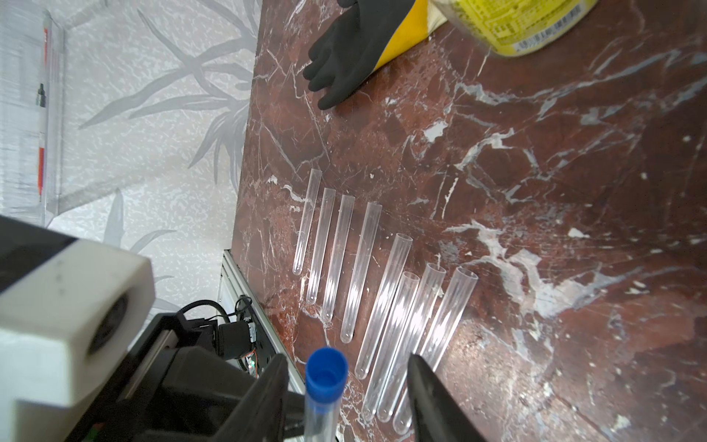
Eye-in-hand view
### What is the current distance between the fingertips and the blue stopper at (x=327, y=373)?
0.8 centimetres

